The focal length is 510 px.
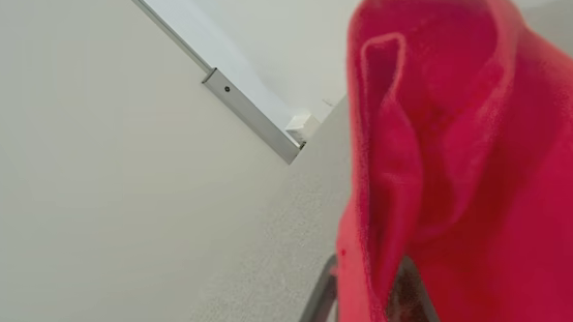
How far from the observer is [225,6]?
916 millimetres

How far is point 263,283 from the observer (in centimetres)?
38.7

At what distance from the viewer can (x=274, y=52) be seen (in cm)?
92.1

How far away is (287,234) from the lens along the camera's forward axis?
0.412 meters

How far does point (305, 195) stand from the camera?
0.437 m

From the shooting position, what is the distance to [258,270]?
41.6cm

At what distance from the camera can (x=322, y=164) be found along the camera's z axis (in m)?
0.464

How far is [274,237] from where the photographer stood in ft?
1.412
